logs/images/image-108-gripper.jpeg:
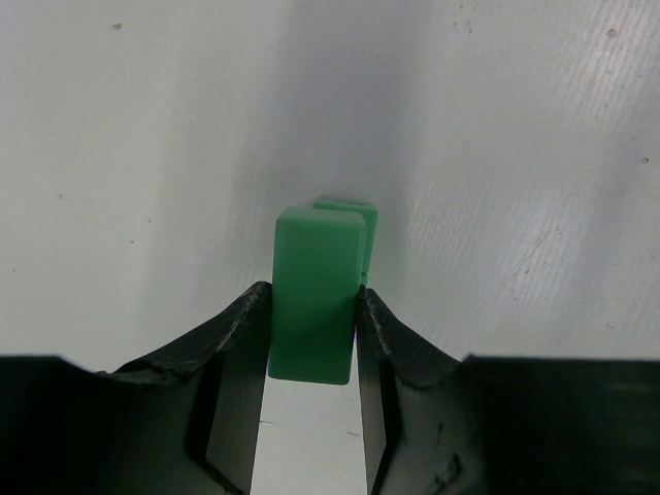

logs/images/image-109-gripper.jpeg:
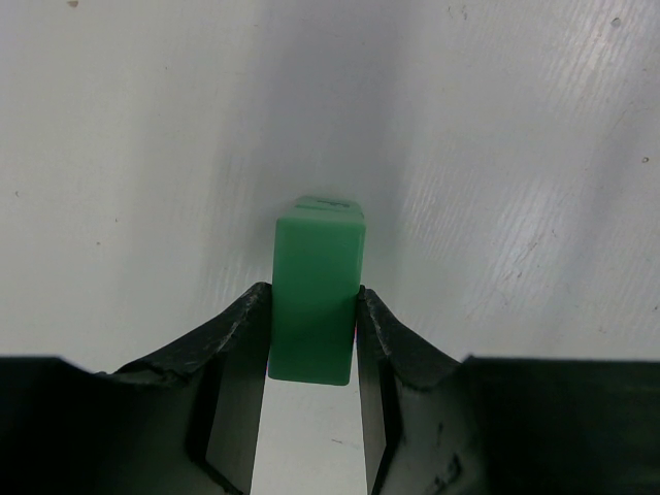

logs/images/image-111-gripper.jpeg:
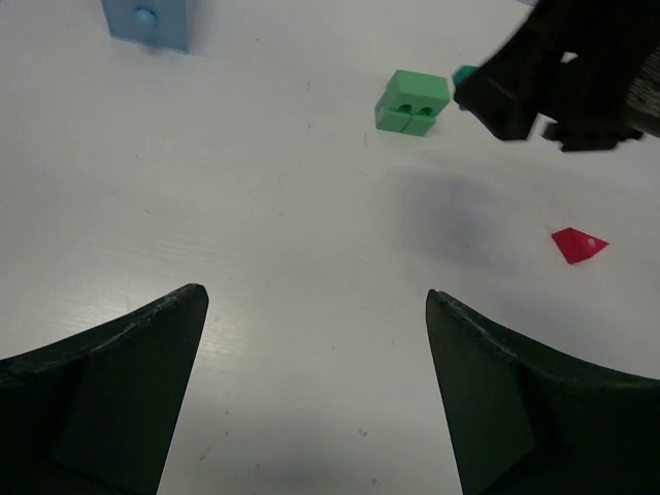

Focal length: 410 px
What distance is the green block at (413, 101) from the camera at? 41.8 cm
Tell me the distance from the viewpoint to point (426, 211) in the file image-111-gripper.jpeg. 44.2 cm
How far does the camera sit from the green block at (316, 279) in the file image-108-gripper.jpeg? 13.7 cm
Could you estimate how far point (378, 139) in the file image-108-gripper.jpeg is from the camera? 20.3 cm
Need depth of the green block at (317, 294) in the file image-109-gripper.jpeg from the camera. 13.8 cm
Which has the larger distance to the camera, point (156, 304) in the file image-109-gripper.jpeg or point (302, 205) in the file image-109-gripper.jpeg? point (156, 304) in the file image-109-gripper.jpeg
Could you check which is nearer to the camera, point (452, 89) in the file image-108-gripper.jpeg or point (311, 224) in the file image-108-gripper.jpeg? point (311, 224) in the file image-108-gripper.jpeg
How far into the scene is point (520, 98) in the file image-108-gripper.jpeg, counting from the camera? 19.7 cm
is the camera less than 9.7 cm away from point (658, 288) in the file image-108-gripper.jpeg no
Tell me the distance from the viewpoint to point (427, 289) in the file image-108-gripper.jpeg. 22.0 cm
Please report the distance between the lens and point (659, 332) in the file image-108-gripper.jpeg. 22.1 cm
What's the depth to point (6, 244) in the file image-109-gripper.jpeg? 20.2 cm
